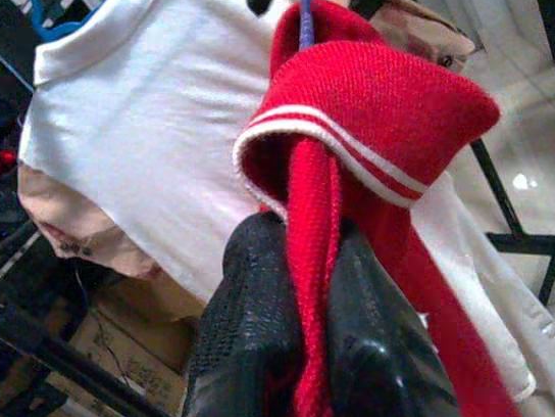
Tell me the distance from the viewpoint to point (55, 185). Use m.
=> Along the camera's viewing axis, point (55, 185) is 0.451 m out.
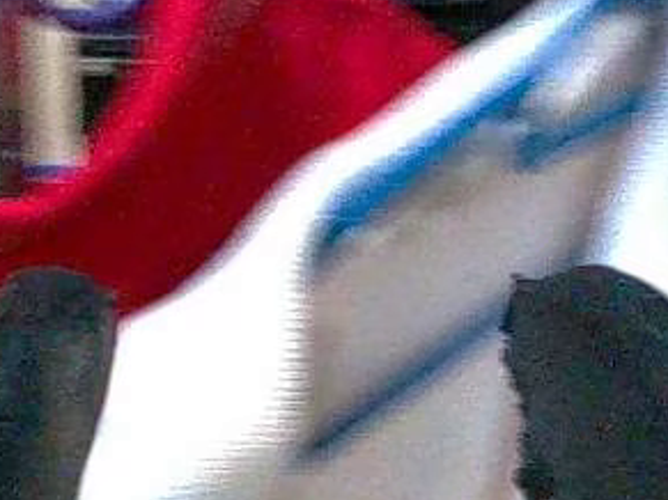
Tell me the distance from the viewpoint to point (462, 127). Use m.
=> Along the camera's viewing axis, point (462, 127) is 0.211 m out.
